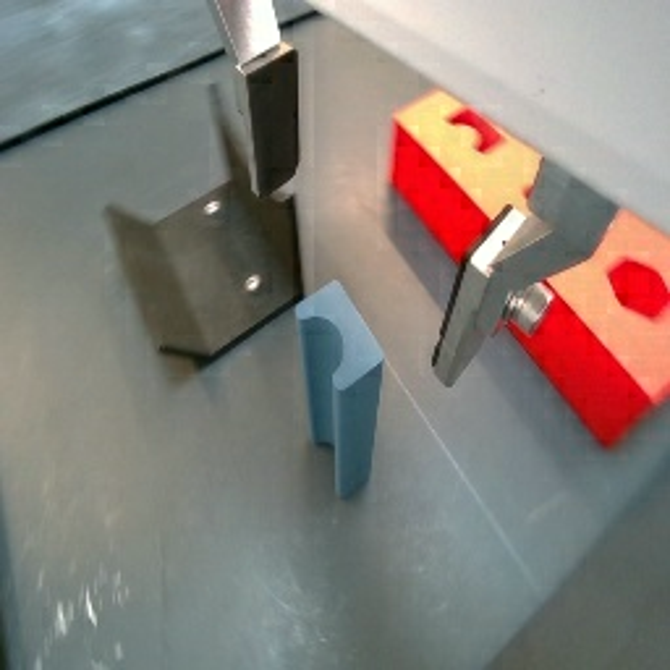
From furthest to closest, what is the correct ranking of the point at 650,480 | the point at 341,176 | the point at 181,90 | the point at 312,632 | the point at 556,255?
the point at 181,90 → the point at 341,176 → the point at 650,480 → the point at 312,632 → the point at 556,255

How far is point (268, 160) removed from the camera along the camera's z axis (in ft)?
0.430

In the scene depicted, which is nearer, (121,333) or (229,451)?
(229,451)

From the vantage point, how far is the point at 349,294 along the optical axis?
0.313 m

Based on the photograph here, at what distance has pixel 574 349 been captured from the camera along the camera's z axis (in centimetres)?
24.7

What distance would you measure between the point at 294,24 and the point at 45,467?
0.445 m

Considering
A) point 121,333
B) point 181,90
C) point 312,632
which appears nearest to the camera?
point 312,632

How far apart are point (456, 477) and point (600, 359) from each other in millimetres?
96

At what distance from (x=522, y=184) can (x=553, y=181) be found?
0.223 meters

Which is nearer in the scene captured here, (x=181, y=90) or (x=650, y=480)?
(x=650, y=480)

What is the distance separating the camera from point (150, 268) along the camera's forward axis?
0.296m

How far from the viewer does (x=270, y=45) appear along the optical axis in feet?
0.387

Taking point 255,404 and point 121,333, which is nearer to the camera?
point 255,404

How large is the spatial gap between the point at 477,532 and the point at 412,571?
4.2 cm

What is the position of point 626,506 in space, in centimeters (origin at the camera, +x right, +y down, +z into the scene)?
(17.5, 7.4, 23.7)

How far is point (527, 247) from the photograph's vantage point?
95mm

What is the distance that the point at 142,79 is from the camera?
438 mm

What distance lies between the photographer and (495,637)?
0.691 feet

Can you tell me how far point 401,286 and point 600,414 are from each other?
144mm

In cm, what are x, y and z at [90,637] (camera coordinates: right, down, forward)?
(-12.6, 12.0, 21.6)

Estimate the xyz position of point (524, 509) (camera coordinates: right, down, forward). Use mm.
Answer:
(116, 75, 238)

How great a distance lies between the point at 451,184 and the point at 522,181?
0.159 feet

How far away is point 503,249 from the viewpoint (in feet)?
0.326
